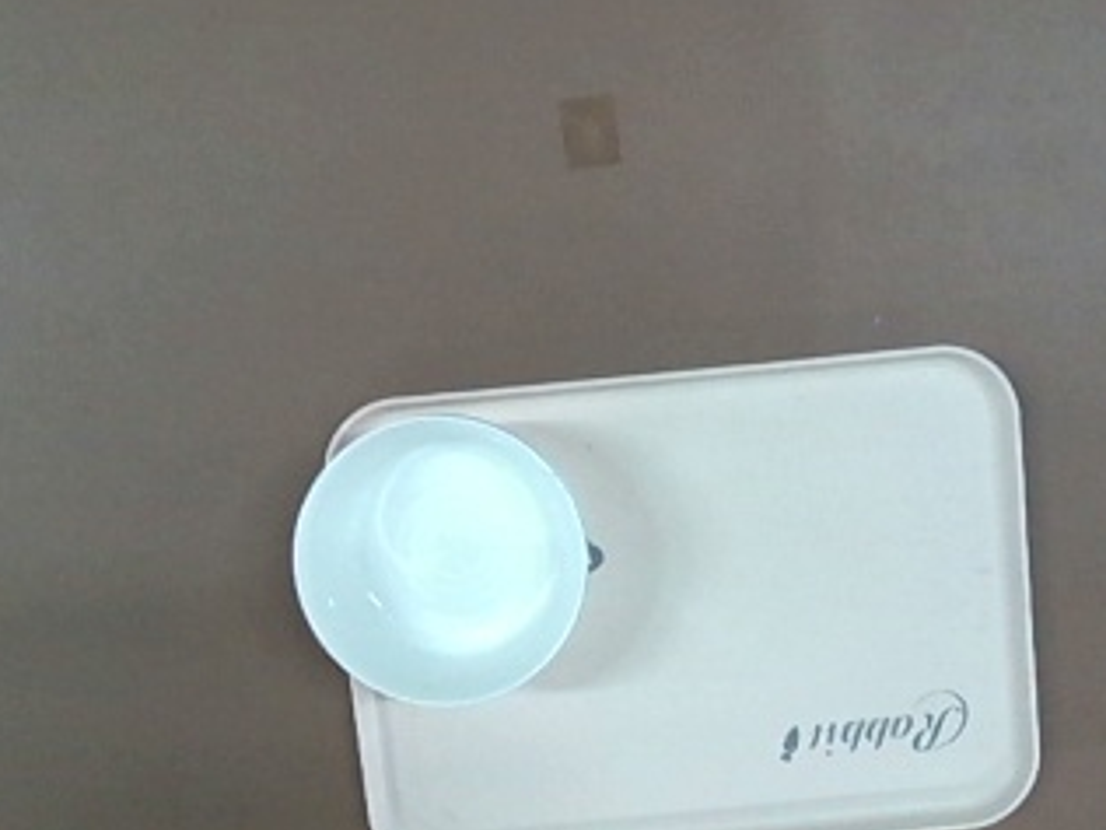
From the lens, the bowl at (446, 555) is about 59.3 centimetres away.
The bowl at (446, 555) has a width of 12.0 centimetres.
